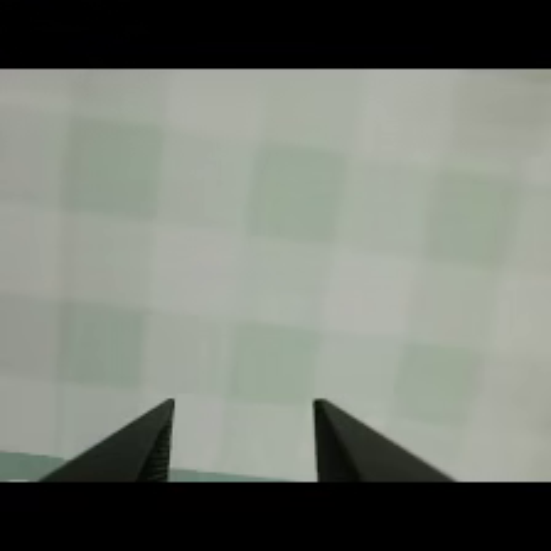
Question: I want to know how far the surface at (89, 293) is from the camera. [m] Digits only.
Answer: 0.255

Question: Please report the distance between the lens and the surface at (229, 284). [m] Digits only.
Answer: 0.258

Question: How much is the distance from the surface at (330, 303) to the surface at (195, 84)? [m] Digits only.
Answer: 0.114

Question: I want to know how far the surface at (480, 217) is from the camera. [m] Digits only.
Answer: 0.259

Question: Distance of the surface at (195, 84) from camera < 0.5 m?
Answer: Yes.

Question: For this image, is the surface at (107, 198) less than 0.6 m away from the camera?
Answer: Yes.

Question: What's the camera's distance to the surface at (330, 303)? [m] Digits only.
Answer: 0.265

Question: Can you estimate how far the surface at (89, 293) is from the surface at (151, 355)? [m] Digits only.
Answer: 0.040

